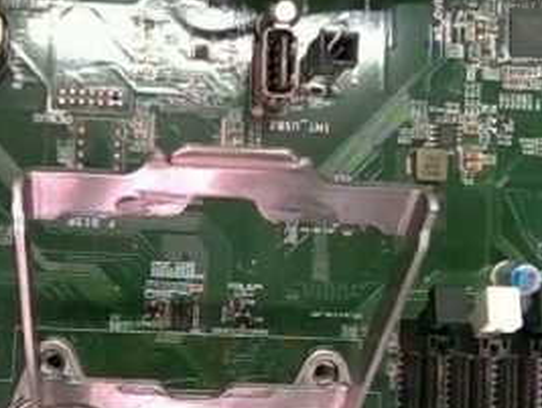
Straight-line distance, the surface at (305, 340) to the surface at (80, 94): 0.069m.
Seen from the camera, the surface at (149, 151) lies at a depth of 0.167m.
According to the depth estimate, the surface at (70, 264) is 0.161m from the camera.
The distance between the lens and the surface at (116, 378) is 0.160m.
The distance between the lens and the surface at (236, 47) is 0.172m.
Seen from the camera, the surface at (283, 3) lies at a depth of 0.163m.
